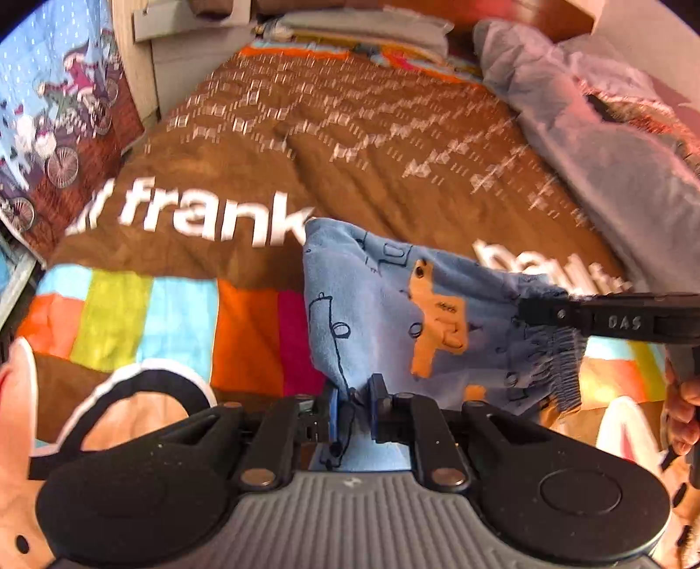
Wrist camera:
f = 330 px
Query: distance from camera to the spot at pixel (516, 437)? No need to be exact.
Result: 75 mm
Query: distance camera the spot at pixel (277, 211)
No need to be exact.
Result: 314 mm
Query: i need the depth for the spot at pixel (379, 460)
No need to be exact.
Result: 133 mm
Query: distance camera the spot at pixel (513, 128)
No need to be exact.
Result: 603 mm
Query: What is the depth value of the spot at pixel (284, 448)? No need to be exact.
Result: 69 mm
Query: Find the depth of the spot at pixel (500, 134). No need to be exact.
Result: 558 mm
